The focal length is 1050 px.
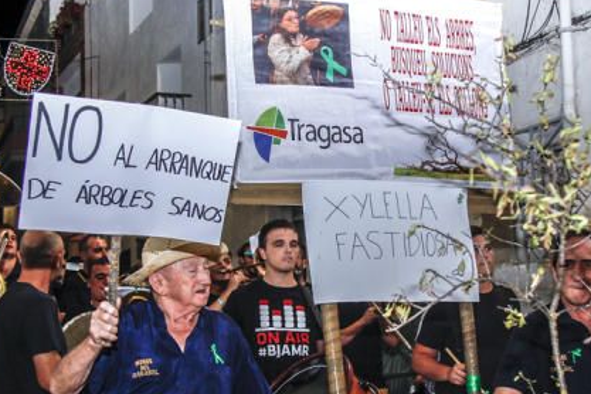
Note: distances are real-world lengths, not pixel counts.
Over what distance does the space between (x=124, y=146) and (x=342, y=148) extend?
10.4 feet

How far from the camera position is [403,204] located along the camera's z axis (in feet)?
16.8

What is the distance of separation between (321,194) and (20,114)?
112 ft

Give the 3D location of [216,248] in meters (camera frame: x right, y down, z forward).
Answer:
(-0.35, 0.23, 4.57)

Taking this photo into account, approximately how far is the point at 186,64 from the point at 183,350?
16.3 metres

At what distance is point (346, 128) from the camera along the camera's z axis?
749 centimetres

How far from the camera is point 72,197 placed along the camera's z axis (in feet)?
14.0

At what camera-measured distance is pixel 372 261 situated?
500 cm

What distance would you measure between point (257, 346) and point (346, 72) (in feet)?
8.02

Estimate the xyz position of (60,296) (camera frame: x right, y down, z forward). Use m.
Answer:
(-2.06, 0.88, 9.20)

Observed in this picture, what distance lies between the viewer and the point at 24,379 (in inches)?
210

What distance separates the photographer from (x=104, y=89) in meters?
26.5

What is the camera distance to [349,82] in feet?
24.7

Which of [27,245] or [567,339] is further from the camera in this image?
[27,245]

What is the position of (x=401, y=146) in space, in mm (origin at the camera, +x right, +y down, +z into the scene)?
(774, -365, 7598)

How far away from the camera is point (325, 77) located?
7480 mm

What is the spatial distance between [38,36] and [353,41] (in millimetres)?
29259

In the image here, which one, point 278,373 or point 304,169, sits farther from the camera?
point 304,169

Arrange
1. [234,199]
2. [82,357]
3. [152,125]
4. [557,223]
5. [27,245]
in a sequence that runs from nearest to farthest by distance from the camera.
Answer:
[557,223], [82,357], [152,125], [27,245], [234,199]

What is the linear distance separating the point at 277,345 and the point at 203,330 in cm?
183

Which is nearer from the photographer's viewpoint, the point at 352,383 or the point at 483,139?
the point at 483,139

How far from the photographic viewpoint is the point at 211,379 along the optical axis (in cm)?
411

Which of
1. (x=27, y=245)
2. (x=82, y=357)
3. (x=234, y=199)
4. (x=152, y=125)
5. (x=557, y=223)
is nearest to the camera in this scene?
(x=557, y=223)
